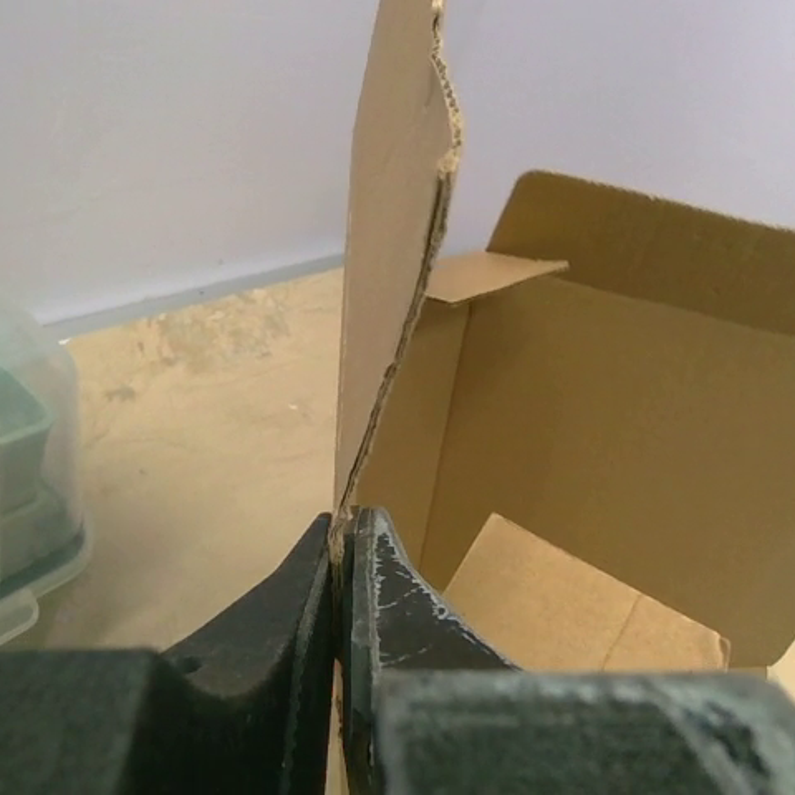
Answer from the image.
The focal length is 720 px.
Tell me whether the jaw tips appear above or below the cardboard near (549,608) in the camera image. In the camera image, the jaw tips are above the cardboard near (549,608).
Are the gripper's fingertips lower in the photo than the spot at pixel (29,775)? No.
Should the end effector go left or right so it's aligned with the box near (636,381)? Hmm, right.
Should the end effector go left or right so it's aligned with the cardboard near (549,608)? Hmm, right.
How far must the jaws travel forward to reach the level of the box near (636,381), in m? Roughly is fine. 0.14 m forward.
